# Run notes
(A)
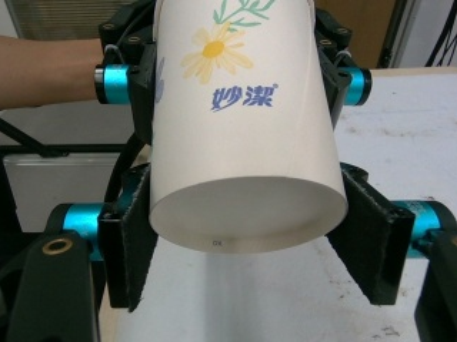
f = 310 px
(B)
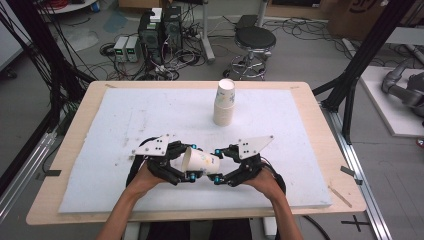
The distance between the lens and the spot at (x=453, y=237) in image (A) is seven centimetres.
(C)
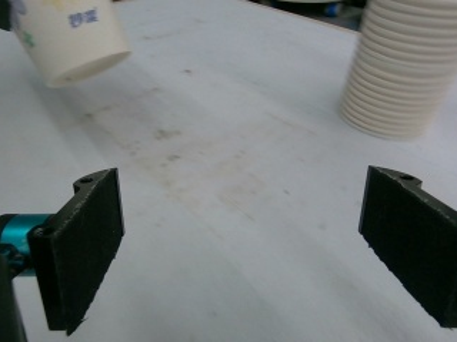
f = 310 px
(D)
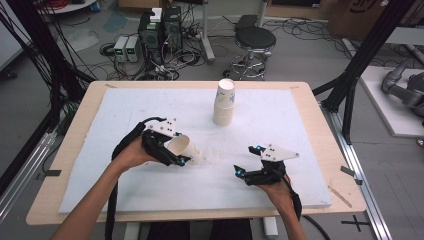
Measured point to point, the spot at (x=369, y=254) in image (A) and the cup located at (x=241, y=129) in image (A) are five centimetres apart.
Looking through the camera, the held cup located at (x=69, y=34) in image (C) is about seventeen centimetres away.
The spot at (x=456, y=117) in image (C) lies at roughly twenty-eight centimetres from the camera.
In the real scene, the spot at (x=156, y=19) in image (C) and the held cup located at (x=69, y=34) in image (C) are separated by thirty-four centimetres, point to point.
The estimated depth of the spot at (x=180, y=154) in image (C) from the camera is twenty-three centimetres.
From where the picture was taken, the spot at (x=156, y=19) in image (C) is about forty-seven centimetres away.
